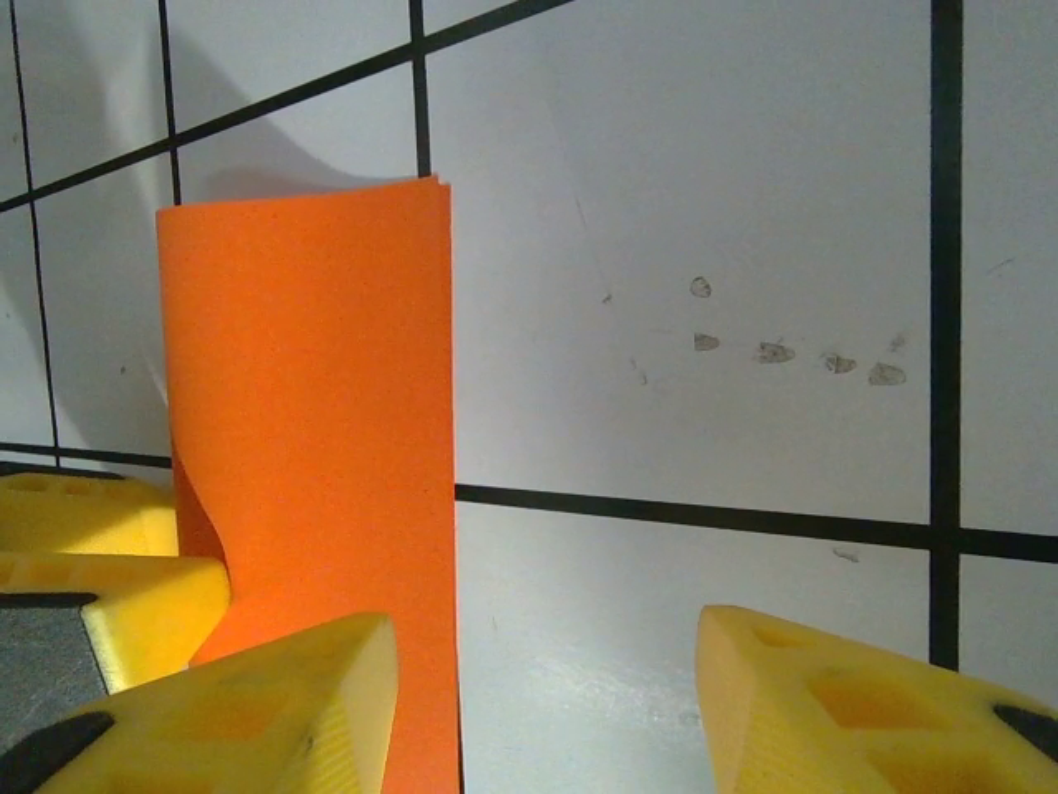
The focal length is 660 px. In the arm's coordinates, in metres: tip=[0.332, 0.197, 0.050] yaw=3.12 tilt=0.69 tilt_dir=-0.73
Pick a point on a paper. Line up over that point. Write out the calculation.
Paper: at (314, 463)
Spot straight below the gripper: (651, 573)
Offset right in the picture ≈ -0.089 m
Offset up in the picture ≈ 0.018 m
Picture right, in the arm's axes = (cos(yaw), sin(yaw)) = (cos(3.12), sin(3.12)) = (-1.000, 0.022)
Picture up, in the arm's axes = (-sin(yaw), cos(yaw)) = (-0.022, -1.000)
Move = offset right * picture right + offset up * picture up = -0.089 * (-1.000, 0.022) + 0.018 * (-0.022, -1.000) = (0.089, -0.020) m
Target = tip + move = (0.332, 0.197) + (0.089, -0.020) = (0.421, 0.177) m
Length of the move = sqrt(0.089^2 + (-0.020)^2) = 0.091 m
Lined up already (within 0.02 m)? 0.091 >= 0.02, so no
